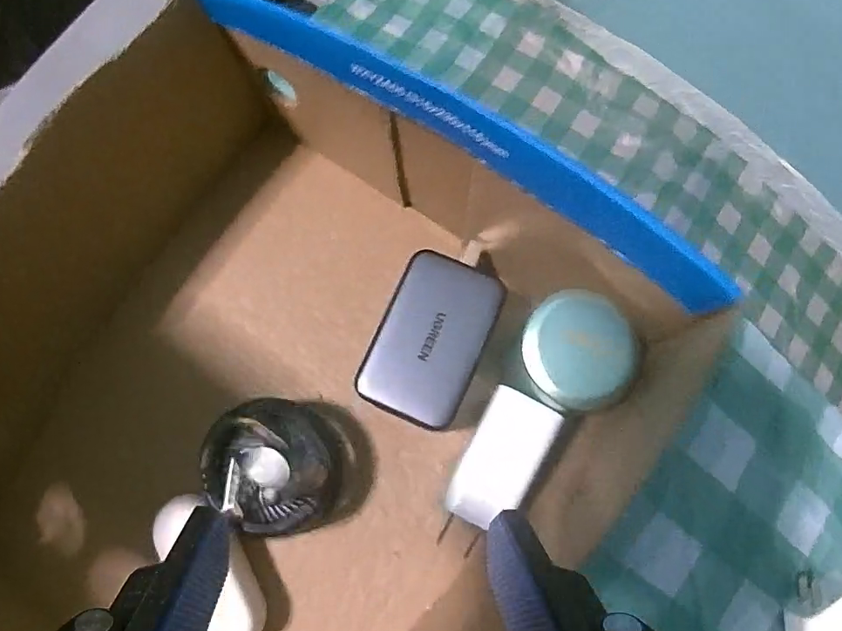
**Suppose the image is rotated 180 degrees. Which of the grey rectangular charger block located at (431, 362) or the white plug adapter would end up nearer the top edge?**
the white plug adapter

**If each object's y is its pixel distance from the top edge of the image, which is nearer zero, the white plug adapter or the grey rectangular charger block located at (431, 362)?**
the grey rectangular charger block

